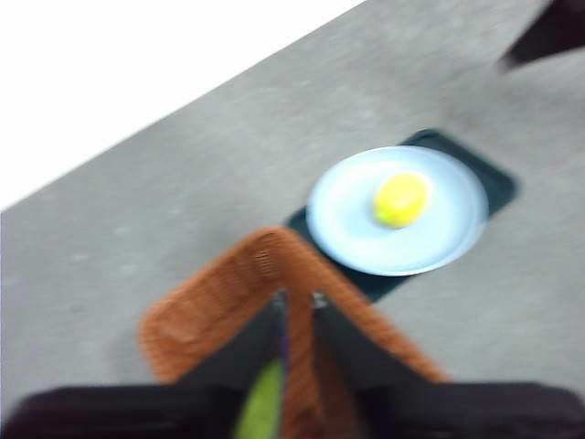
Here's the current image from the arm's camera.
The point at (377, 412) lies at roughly 6.5 centimetres from the camera.
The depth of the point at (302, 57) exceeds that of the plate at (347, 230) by 27.0 centimetres.
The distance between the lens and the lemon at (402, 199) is 47.5 centimetres.
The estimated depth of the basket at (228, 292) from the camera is 47.8 centimetres.
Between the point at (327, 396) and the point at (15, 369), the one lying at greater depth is the point at (15, 369).
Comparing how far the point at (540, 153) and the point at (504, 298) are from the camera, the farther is the point at (540, 153).
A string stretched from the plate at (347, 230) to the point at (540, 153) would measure 27.6 centimetres.
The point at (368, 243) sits 50.5 centimetres from the camera.
